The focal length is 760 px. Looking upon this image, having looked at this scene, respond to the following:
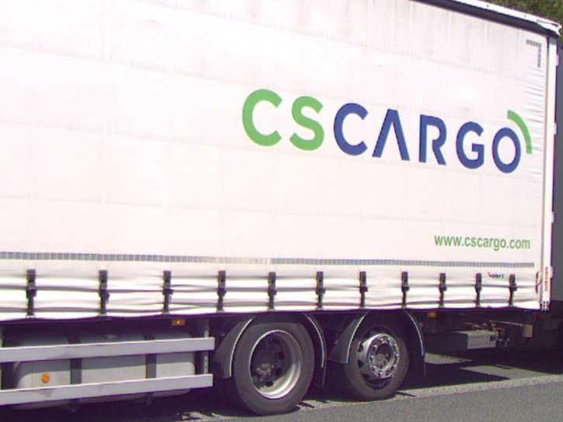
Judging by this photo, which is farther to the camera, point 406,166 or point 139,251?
point 406,166

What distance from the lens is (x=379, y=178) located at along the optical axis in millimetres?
7540

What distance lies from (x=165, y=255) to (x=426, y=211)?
3.03 meters

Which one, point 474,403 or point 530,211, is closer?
point 474,403

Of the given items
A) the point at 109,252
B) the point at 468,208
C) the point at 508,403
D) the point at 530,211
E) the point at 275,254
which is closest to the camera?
the point at 109,252

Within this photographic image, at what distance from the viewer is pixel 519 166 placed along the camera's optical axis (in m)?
8.87

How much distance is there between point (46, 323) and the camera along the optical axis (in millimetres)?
5558

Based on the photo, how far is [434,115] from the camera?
8011mm

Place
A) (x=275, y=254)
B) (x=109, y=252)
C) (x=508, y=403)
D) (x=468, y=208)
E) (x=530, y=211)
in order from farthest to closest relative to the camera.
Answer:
(x=530, y=211) → (x=468, y=208) → (x=508, y=403) → (x=275, y=254) → (x=109, y=252)

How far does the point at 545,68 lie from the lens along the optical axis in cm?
917

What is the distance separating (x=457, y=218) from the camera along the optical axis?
27.1 ft

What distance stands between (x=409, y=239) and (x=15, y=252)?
4.02 meters

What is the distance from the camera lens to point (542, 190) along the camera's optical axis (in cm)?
911

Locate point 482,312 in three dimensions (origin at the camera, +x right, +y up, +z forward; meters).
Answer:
(2.32, -1.14, 9.17)

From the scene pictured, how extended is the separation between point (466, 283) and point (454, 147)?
1.36 metres

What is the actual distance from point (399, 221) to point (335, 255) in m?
0.84

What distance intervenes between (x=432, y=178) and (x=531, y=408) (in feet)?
7.65

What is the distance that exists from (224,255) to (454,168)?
2.92 meters

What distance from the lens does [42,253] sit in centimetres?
546

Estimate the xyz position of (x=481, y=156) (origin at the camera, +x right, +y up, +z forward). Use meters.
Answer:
(2.09, 0.55, 8.45)

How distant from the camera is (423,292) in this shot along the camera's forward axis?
7905 millimetres

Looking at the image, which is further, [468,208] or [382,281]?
[468,208]

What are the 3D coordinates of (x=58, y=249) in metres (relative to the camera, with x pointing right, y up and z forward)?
(-1.67, -0.27, 5.55)
